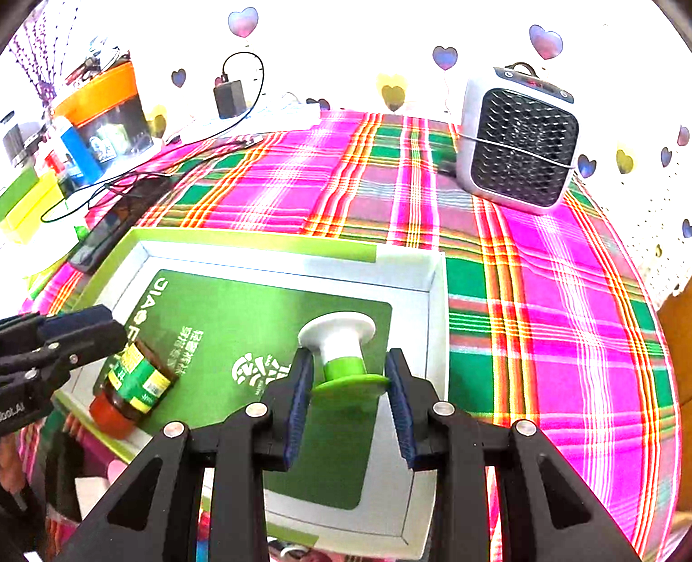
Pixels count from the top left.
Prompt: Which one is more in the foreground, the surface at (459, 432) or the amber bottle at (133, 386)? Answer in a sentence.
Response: The closer one is the surface at (459, 432).

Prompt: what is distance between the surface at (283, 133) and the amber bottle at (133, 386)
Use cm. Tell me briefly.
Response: 37.5 cm or so.

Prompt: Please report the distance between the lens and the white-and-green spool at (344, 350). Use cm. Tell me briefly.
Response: 10.6 cm or so.

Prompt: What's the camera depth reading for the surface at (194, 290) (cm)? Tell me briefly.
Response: Roughly 17.5 cm.

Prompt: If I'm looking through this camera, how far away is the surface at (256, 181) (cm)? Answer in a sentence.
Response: The camera is 27.0 cm from the surface at (256, 181).

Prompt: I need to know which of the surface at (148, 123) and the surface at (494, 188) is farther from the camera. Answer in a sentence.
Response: The surface at (148, 123) is the more distant one.

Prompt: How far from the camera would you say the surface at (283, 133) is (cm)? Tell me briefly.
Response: Maybe 36.3 cm.

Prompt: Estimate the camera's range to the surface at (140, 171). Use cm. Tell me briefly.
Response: 34.8 cm or so.

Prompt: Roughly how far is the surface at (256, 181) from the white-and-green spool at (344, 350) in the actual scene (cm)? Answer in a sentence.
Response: It's about 23.0 cm.

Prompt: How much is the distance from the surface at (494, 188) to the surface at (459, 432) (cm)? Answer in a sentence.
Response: They're about 22.4 cm apart.

